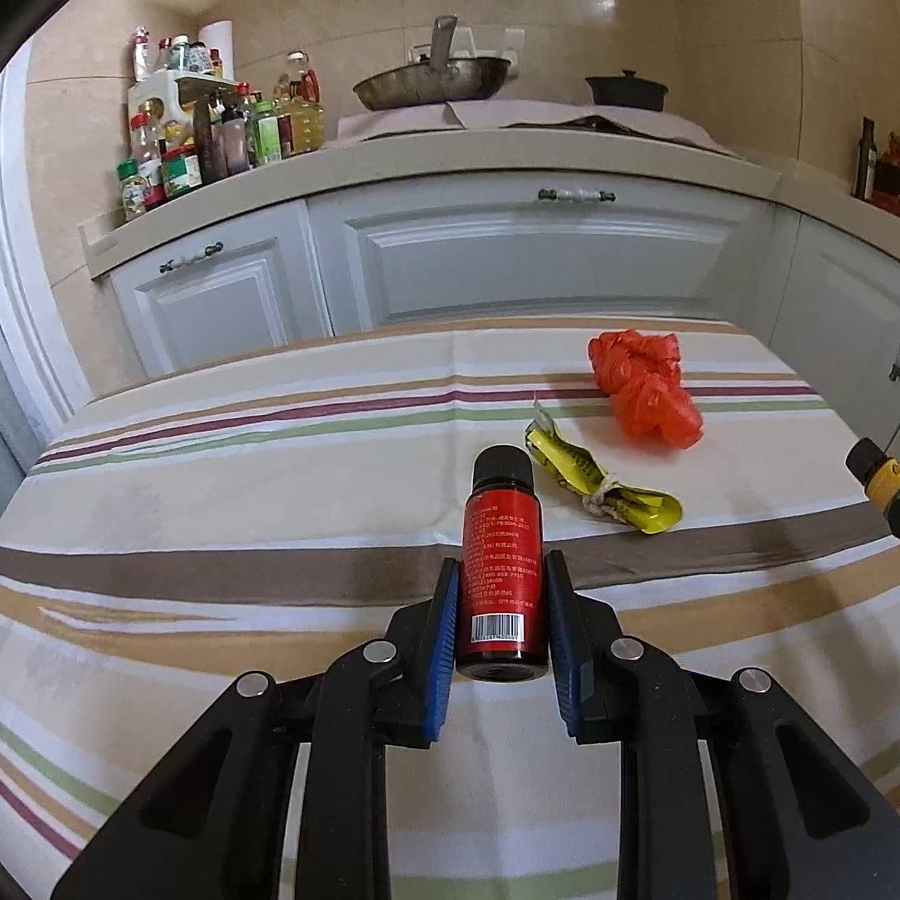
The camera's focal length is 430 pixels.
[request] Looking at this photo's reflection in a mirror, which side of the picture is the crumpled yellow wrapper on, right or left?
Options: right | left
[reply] left
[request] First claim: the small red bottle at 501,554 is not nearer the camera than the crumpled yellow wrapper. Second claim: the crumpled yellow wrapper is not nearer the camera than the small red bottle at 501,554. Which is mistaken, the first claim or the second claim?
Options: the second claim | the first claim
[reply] the first claim
